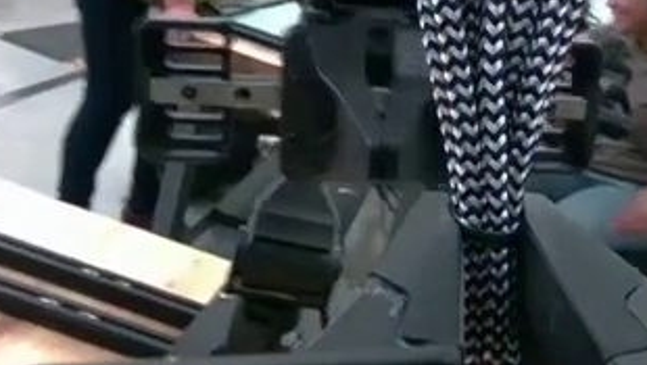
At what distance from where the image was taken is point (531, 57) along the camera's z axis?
0.272 ft

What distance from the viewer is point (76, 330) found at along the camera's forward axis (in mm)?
628

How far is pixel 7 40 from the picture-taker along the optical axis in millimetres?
3717

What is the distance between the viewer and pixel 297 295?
570 millimetres

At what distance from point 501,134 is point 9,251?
67.1 centimetres

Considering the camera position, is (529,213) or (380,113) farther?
(380,113)

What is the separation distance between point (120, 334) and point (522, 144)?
58.5 cm

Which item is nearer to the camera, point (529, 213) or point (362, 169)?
point (529, 213)

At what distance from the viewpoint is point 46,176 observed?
261.2 cm

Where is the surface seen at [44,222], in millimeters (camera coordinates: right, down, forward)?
(-277, 37, 750)

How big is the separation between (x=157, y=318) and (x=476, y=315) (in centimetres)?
61.7

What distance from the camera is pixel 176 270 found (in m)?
0.731

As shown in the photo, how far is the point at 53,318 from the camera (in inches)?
24.82

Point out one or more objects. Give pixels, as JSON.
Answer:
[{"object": "black-and-white braided cable", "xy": [497, 46]}]

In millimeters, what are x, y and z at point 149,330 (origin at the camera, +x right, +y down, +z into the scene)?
(-146, 126, 634)

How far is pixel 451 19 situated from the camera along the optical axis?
0.084 metres

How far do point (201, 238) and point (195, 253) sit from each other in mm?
1298
